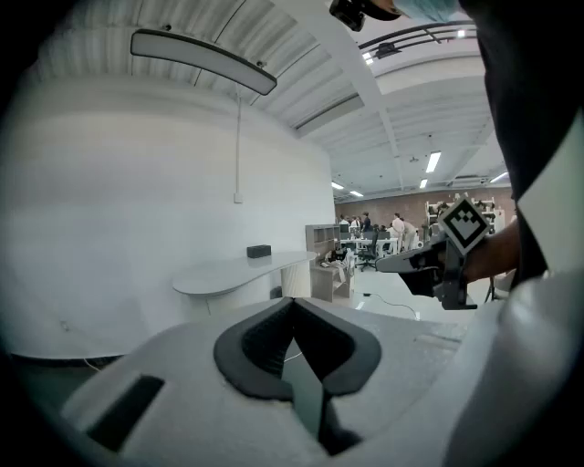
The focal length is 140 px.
Going straight from the spot at pixel <238, 205> to the desk seen at <232, 271> covers 0.69 meters.
Going straight from the spot at pixel <330, 150> to the spot at pixel <359, 272> covers 3.18 meters.
Going straight from the spot at pixel <309, 137> to the spot at pixel <271, 242> covers 1.86 meters.
